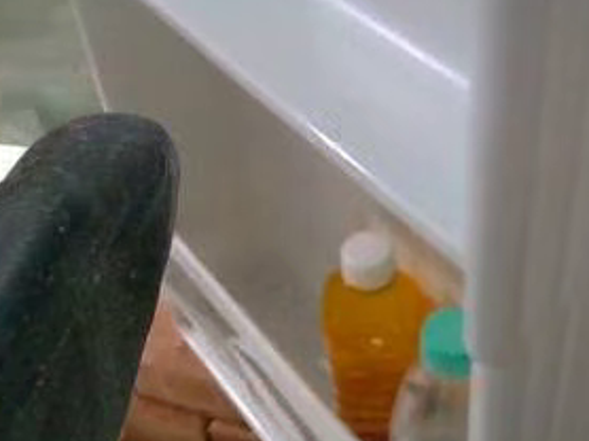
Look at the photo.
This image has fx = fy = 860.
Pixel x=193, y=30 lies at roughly 16.2 in from the camera.
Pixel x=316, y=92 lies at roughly 14.2 in from the camera.
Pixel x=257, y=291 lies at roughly 24.3 in from the camera.
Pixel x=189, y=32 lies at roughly 16.3 in from the camera.
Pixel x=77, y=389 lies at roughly 3.0 in from the camera.
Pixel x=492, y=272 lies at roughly 9.2 in from the camera.
